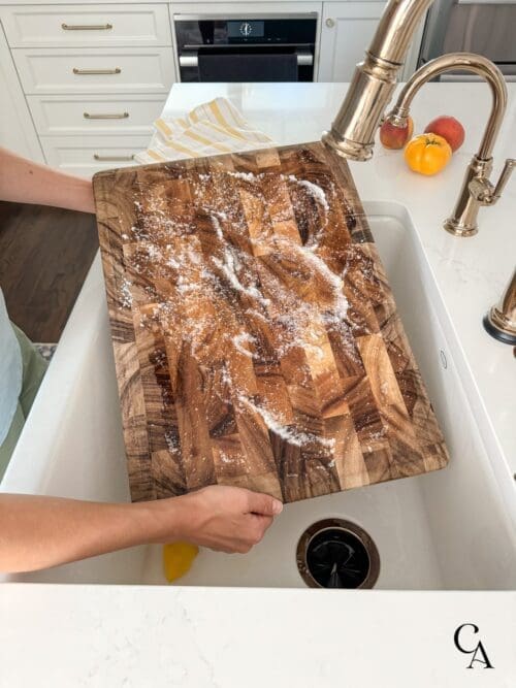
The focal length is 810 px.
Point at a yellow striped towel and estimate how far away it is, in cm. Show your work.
Pixel: (202, 134)
Edge pixels: (136, 154), (265, 134)
Span in the image = √((265 - 136)² + (154 - 134)²) = 131 px
True span ≈ 23.3 cm
Distance = focal length · true span / span in the image = 810 · 23.3 / 131 = 144.1 cm
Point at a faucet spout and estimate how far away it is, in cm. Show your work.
Pixel: (484, 154)
Edge pixels: (451, 53), (476, 232)
Span in the image = √((476 - 451)² + (232 - 53)²) = 181 px
True span ≈ 25.0 cm
Distance = focal length · true span / span in the image = 810 · 25.0 / 181 = 111.9 cm
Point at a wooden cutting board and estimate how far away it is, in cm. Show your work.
Pixel: (258, 329)
Edge pixels: (165, 165), (345, 487)
Span in the image = √((345 - 165)² + (487 - 165)²) = 369 px
True span ≈ 51.1 cm
Distance = focal length · true span / span in the image = 810 · 51.1 / 369 = 112.2 cm
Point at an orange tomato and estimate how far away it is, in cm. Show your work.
Pixel: (427, 154)
Edge pixels: (405, 158), (451, 150)
Span in the image = √((451 - 405)² + (158 - 150)²) = 47 px
True span ≈ 7.7 cm
Distance = focal length · true span / span in the image = 810 · 7.7 / 47 = 132.7 cm
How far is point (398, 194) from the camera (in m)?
1.32
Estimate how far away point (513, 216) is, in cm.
126.6
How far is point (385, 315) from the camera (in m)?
1.13
